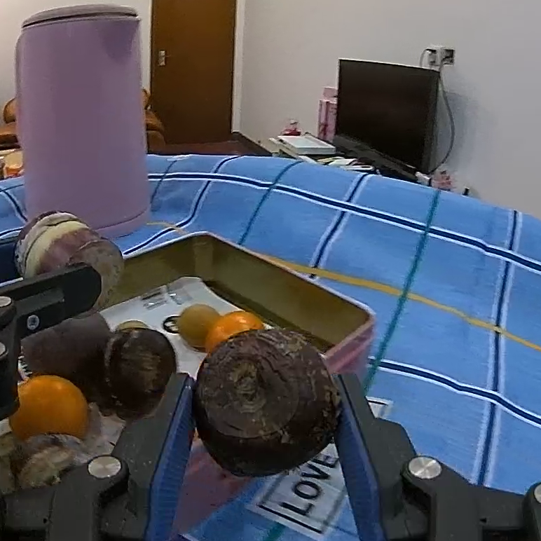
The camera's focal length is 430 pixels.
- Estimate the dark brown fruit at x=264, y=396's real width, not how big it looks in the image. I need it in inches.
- 1.5 inches.
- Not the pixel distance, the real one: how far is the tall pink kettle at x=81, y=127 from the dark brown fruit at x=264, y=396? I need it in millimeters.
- 336 millimeters.
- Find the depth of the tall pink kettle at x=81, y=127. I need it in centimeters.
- 34.9 centimeters.
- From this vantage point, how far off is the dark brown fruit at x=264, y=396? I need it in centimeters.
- 10.4 centimeters.
